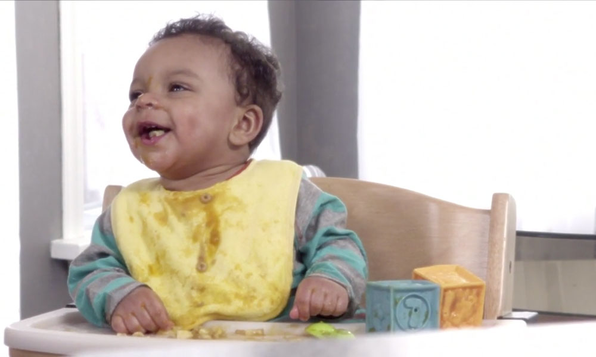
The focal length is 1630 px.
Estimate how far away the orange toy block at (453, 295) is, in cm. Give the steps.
Opposite edges: (413, 278), (481, 279)
Real span ≈ 5.7 cm
Span in the image = √((481 − 413)² + (279 − 278)²) = 68 px
Depth = focal length × real span / span in the image = 1630 × 5.7 / 68 = 136.6 cm
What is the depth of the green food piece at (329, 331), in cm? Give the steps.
Opposite edges: (306, 334), (351, 332)
Real span ≈ 3.8 cm
Span in the image = √((351 − 306)² + (334 − 332)²) = 45 px
Depth = focal length × real span / span in the image = 1630 × 3.8 / 45 = 137.6 cm
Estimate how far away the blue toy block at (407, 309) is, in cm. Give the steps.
Opposite edges: (365, 305), (439, 305)
Real span ≈ 6.0 cm
Span in the image = 439 − 365 = 74 px
Depth = focal length × real span / span in the image = 1630 × 6.0 / 74 = 132.2 cm
